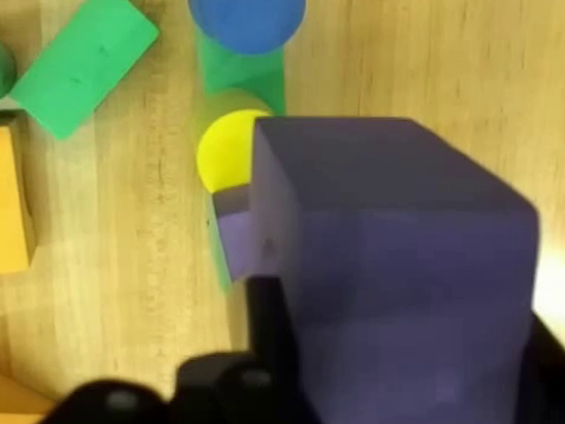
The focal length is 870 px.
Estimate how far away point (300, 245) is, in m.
0.13
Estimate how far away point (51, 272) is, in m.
0.49
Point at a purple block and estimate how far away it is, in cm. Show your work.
Position in the image: (393, 229)
Opposite edges: (294, 322), (529, 331)
Size in the image = sqrt((529 - 294)^2 + (331 - 322)^2) = 235 px
True size ≈ 3.9 cm
Distance = focal length * true size / size in the image = 870 * 3.9 / 235 = 14.4 cm
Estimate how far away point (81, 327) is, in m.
0.50
